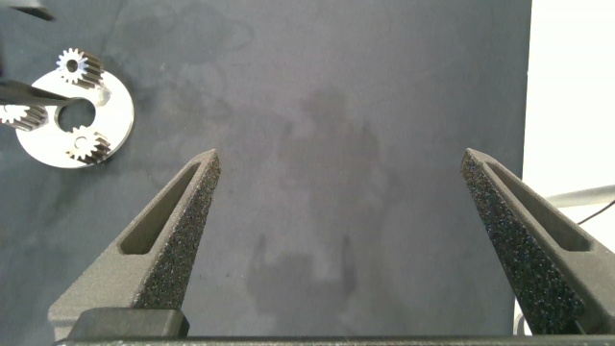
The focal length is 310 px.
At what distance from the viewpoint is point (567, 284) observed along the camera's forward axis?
7.1 cm

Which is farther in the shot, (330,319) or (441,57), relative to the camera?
(441,57)

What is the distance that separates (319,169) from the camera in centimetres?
41.7

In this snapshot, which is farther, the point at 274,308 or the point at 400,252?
the point at 400,252

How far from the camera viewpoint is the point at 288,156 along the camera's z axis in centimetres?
41.7

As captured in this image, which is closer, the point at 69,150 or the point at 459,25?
the point at 69,150

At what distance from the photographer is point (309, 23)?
1.509 feet

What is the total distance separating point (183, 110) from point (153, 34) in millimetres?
123

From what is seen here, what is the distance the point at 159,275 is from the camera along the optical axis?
7.6 cm

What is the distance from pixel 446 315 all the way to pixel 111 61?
55.6 cm

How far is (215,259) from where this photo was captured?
1.259 ft

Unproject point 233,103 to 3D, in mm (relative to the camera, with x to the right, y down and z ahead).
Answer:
(-106, -95, 425)

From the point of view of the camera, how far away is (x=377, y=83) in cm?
44.9

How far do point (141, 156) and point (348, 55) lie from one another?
0.316 m

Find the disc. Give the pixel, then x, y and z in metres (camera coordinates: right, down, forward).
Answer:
[110, 114], at (-0.262, -0.076, 0.402)

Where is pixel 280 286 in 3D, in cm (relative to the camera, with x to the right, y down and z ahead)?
(-3.9, 14.0, 38.4)

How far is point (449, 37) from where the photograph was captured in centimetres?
47.5

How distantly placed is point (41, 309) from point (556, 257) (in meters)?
0.484
